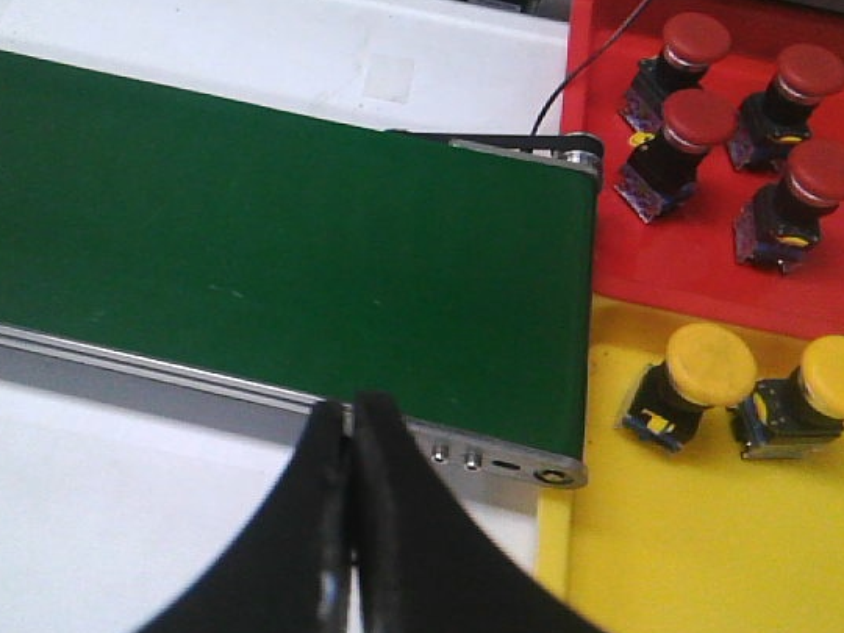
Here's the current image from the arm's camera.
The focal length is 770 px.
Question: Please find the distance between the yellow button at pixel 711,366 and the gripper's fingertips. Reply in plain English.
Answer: From the end effector fingertips to the yellow button at pixel 711,366 it is 26.0 cm.

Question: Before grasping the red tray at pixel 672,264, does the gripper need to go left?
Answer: no

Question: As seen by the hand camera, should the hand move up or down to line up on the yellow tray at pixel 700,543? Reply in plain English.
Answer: To aim directly at the yellow tray at pixel 700,543, the end effector must shift, in its own camera frame, down.

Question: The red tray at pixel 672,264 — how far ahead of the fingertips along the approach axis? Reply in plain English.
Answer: The red tray at pixel 672,264 lies ahead of the gripper tips, along the gripper axis, by 31.6 cm.

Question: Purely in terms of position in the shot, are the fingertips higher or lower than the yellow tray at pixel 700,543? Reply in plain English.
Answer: The fingertips are higher in the shot.

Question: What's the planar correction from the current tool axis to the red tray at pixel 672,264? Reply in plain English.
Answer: To center the red tray at pixel 672,264 on the tool axis, the gripper moves 18.2 cm to the right and 9.4 cm down.

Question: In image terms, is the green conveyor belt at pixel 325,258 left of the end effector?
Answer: yes

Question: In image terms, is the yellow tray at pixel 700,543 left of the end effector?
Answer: no

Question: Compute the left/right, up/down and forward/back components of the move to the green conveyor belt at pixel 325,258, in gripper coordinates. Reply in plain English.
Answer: In the end effector's own frame, reaching the green conveyor belt at pixel 325,258 takes a move of 1.4 cm to the left, 5.9 cm down and 23.4 cm forward.

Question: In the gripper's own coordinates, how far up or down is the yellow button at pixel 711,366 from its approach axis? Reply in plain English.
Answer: The TCP, moving up or down in the tool frame to center on the yellow button at pixel 711,366, needs to go 9.1 cm down.

